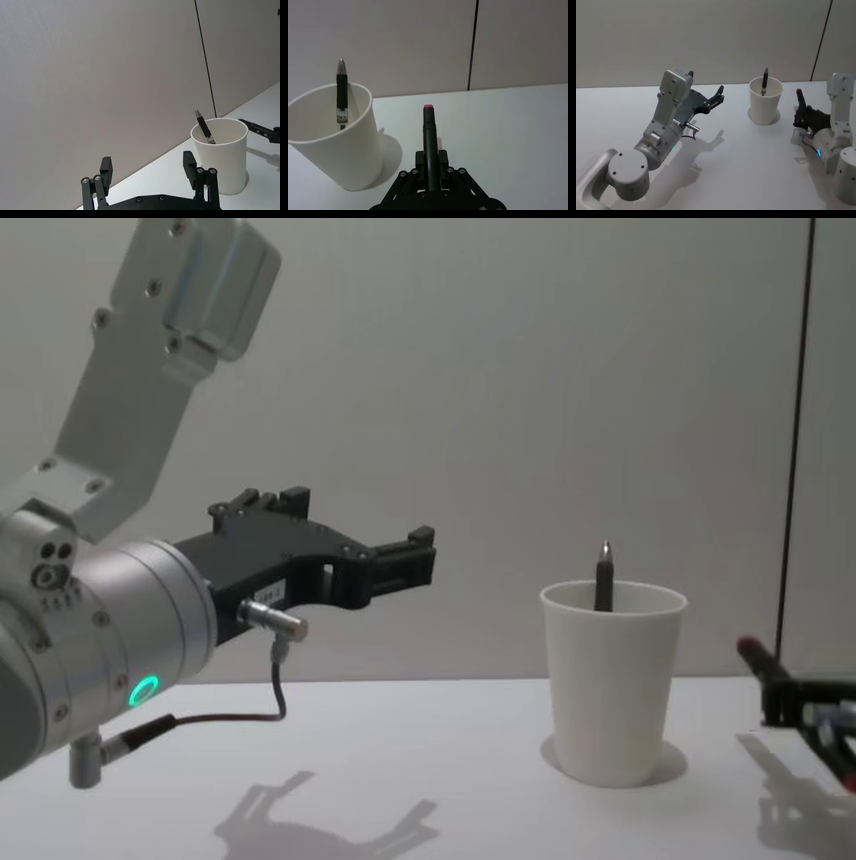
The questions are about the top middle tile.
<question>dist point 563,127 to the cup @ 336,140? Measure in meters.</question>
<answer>0.338 m</answer>
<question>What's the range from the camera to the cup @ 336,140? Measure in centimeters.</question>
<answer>14.6 cm</answer>
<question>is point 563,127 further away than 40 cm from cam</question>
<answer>nope</answer>
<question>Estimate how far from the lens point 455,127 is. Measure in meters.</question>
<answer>0.299 m</answer>
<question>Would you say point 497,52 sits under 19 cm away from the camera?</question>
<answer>nope</answer>
